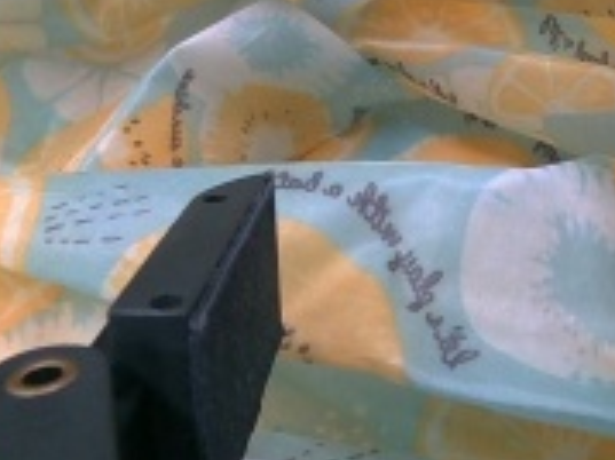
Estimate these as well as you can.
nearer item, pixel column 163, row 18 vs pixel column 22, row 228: Pixel column 22, row 228
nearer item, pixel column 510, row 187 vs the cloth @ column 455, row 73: Pixel column 510, row 187
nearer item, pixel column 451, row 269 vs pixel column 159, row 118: Pixel column 451, row 269
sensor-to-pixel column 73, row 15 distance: 18.8 centimetres
